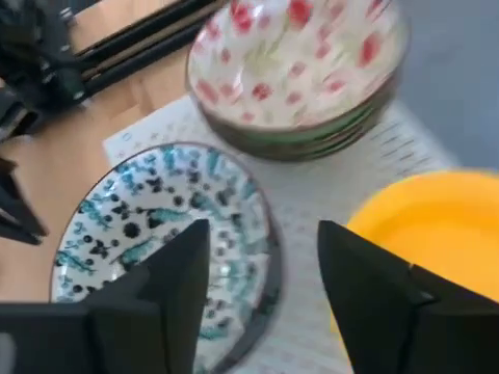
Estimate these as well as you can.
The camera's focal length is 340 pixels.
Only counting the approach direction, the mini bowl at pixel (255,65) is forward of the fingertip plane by 166 millimetres.
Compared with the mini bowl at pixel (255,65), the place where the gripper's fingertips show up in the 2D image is lower.
